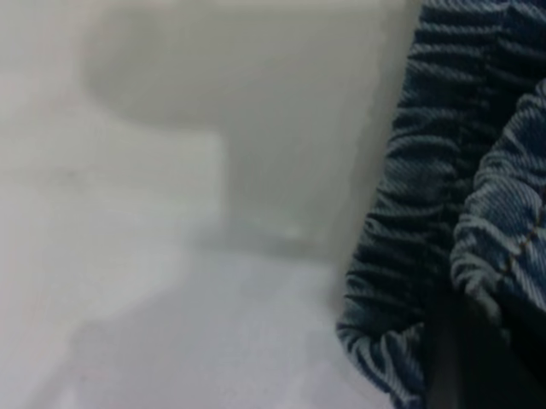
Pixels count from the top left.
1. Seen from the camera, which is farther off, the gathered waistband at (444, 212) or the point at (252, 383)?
the point at (252, 383)
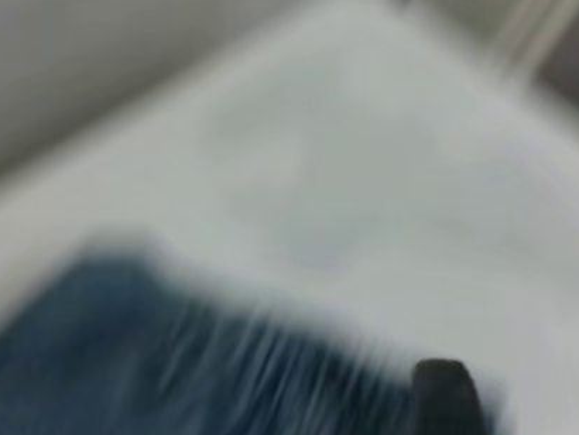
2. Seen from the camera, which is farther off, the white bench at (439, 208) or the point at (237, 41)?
the point at (237, 41)
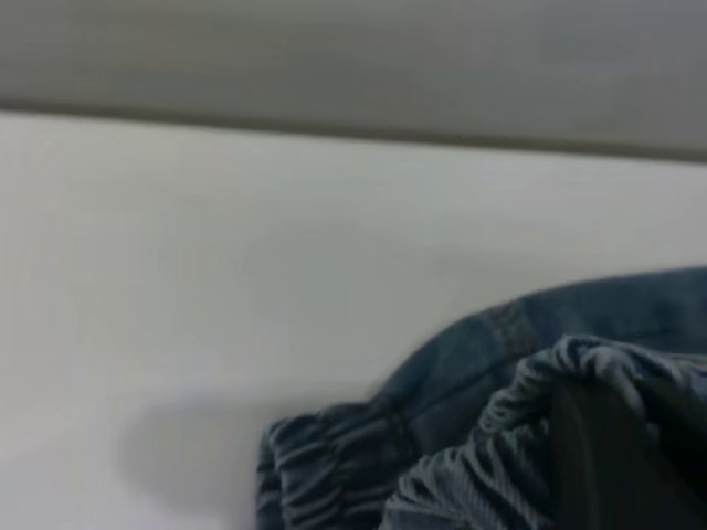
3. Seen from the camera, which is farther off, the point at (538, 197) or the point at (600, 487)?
the point at (538, 197)
